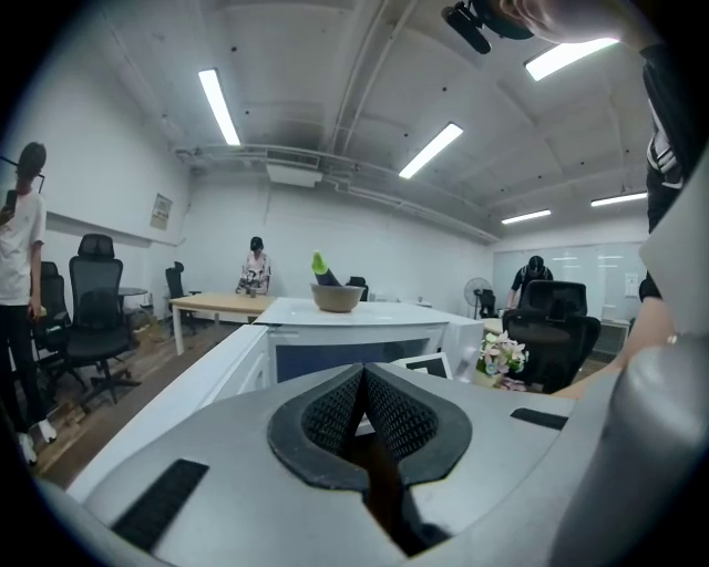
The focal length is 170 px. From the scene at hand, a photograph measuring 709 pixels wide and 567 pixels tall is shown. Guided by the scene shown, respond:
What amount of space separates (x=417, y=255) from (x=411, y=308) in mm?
3751

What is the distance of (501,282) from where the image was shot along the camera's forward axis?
425.4cm

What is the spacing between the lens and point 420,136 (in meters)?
2.280

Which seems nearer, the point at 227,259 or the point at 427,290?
the point at 227,259

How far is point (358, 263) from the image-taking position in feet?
11.673

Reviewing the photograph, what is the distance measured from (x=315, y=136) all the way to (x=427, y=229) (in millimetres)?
3272

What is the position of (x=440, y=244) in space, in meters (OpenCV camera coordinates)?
(2.195, -1.029, 4.165)

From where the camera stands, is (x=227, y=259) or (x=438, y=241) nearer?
(x=227, y=259)

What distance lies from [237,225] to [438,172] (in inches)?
175.09

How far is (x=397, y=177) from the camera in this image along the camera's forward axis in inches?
135.68

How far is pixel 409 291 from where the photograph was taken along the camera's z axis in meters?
3.933

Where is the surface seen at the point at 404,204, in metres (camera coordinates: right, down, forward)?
(0.978, -1.647, 3.264)

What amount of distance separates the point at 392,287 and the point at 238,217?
11.906 feet

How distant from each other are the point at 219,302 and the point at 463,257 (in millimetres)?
5506

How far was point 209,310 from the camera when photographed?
49.69 inches

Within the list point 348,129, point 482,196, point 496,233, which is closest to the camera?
point 348,129

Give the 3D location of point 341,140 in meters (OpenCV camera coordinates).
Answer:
(-0.298, -2.575, 2.476)

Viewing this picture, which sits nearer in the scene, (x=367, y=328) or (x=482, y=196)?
(x=367, y=328)

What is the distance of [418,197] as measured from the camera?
150.36 inches

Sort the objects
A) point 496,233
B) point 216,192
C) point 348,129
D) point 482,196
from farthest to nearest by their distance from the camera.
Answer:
point 496,233
point 482,196
point 216,192
point 348,129

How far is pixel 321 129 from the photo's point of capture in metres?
2.182

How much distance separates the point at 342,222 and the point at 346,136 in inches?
64.97

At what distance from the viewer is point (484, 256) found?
4.733 m
